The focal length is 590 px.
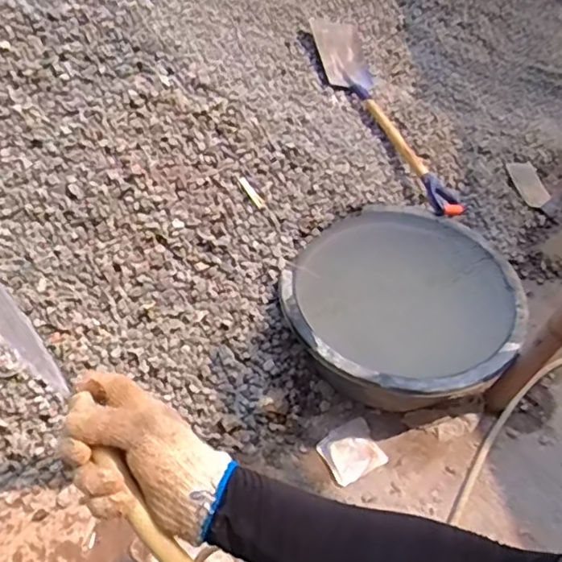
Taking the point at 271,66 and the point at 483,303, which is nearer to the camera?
the point at 483,303

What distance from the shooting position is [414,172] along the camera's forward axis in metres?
2.257

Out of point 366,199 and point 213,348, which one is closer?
point 213,348

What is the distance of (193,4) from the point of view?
7.016 ft

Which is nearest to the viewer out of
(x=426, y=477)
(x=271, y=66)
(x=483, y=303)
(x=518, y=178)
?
(x=426, y=477)

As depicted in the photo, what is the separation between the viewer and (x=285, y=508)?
467 millimetres

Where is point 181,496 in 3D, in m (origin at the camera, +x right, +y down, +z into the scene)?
(-0.076, 0.164, 0.451)

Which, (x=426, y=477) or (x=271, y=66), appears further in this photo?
(x=271, y=66)

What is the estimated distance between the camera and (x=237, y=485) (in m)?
0.463

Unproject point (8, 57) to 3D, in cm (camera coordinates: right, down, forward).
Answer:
(-79.8, -65.4, 173.3)

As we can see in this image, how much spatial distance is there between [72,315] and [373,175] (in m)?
1.145

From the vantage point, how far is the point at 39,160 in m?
1.708

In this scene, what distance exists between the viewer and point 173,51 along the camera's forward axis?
1821 mm

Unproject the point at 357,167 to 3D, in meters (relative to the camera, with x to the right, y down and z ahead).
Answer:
(0.271, -0.403, 2.110)

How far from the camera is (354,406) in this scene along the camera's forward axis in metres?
1.828

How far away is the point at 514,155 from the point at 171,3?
5.320 ft

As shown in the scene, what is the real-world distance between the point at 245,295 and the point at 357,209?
19.83 inches

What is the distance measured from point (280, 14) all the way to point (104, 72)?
1.075 m

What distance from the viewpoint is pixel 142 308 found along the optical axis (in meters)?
1.734

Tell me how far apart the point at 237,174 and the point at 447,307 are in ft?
2.660

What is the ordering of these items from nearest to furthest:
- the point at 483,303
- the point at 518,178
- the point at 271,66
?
1. the point at 483,303
2. the point at 271,66
3. the point at 518,178

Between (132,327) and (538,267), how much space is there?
1589 mm

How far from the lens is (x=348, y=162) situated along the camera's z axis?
209.3 cm
